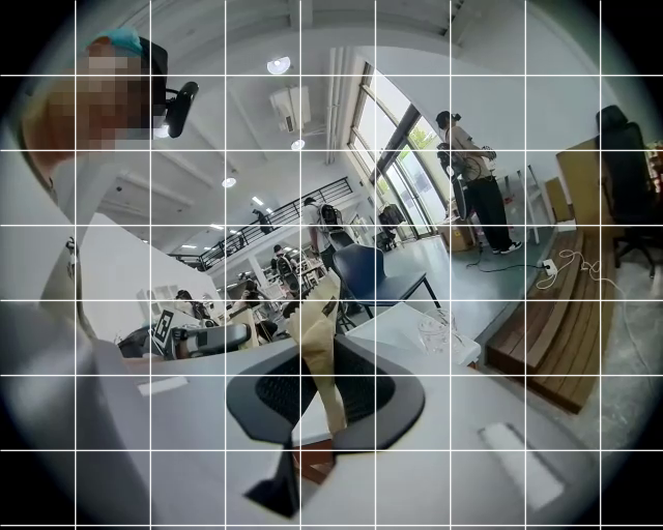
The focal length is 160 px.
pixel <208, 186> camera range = 5.32m
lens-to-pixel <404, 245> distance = 4.50m
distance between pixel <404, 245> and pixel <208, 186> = 7.98m
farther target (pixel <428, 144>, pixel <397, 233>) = pixel <397, 233>
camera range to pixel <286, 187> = 6.32m
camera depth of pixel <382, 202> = 5.16m
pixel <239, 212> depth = 6.69m
